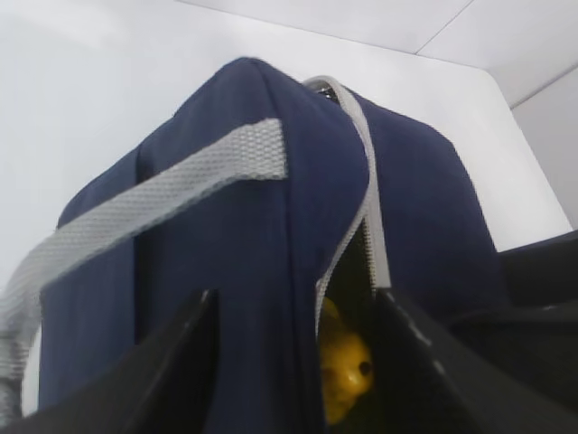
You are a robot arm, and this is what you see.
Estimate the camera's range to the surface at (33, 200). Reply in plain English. 31.1 centimetres from the camera.
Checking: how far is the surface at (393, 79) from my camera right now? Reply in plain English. Around 63.5 centimetres.
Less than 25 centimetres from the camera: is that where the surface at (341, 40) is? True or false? false
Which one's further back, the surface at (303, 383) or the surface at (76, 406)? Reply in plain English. It would be the surface at (303, 383).
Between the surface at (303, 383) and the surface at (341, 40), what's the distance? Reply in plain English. Straight line: 57.5 centimetres.
